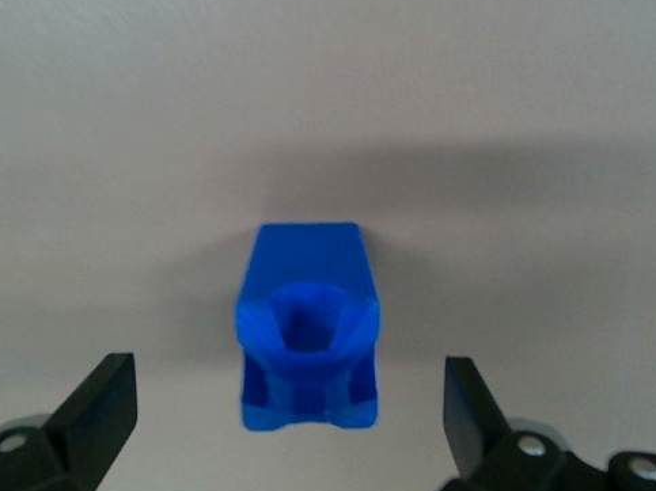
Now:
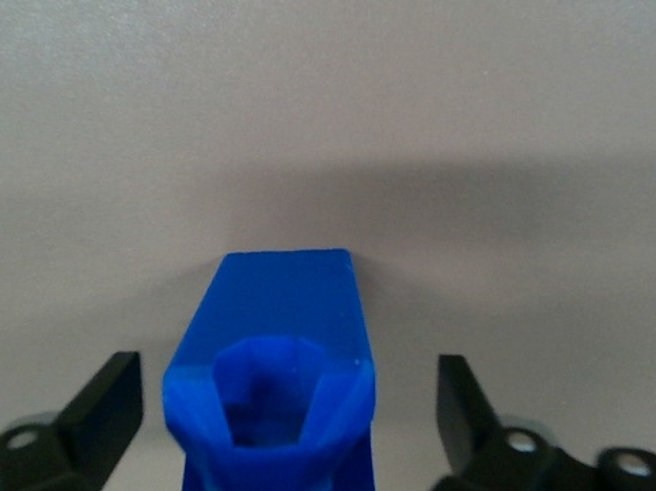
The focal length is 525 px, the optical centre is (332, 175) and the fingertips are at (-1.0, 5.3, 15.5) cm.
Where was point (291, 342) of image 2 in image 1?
[320, 288]
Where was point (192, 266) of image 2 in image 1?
[233, 234]
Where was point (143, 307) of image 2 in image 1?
[194, 266]
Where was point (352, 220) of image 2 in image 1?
[362, 195]
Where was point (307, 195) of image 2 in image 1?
[325, 177]
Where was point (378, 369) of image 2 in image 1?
[381, 308]
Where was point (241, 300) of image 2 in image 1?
[279, 258]
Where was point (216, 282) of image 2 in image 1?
[258, 246]
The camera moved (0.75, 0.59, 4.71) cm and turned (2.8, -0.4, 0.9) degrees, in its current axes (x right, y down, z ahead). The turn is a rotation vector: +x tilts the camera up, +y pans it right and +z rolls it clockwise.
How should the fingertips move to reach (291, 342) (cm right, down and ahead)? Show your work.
In image 1: (320, 288)
Lens distortion: small
With the camera's turn undone = (320, 288) rotated by (-2.8, 0.4, -0.9) degrees = (326, 315)
Parallax in x = 326 - 291 = 35 px
Pixels from centre = 326 - 332 = -6 px
Depth = (focal length * move right - pixels from centre * move ahead) / parallax = (525 * 0.75 - (-6) * 4.71) / 35 = (393.75 - (-28.26)) / 35 = 422.01 / 35 = 12.1 cm
Right of the camera = (x - centre x) * depth / focal length = (291 - 332) * 12.1 / 525 = -0.9 cm
Down from the camera = (y - centre y) * depth / focal length = (342 - 175) * 12.1 / 525 = 3.8 cm
Offset = (right, down, depth) - fingertips = (-0.9, 3.8, 12.1) - (-1.0, 5.3, 15.5) = (0.1, -1.5, -3.4) cm
Would closing now pinch that exact spot? no
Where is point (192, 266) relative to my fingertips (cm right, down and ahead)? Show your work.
In image 1: (233, 234)
Lens distortion: small
With the camera's turn undone = (233, 234) rotated by (-2.8, 0.4, -0.9) degrees = (237, 262)
Parallax in x = 237 - 192 = 45 px
Pixels from centre = 237 - 332 = -95 px
Depth = (focal length * move right - pixels from centre * move ahead) / parallax = (525 * 0.75 - (-95) * 4.71) / 45 = (393.75 - (-447.45)) / 45 = 841.2 / 45 = 18.7 cm
Right of the camera = (x - centre x) * depth / focal length = (192 - 332) * 18.7 / 525 = -5.0 cm
Down from the camera = (y - centre y) * depth / focal length = (266 - 175) * 18.7 / 525 = 3.2 cm
Offset = (right, down, depth) - fingertips = (-5.0, 3.2, 18.7) - (-1.0, 5.3, 15.5) = (-4.0, -2.1, 3.2) cm
Would closing now pinch that exact spot? no
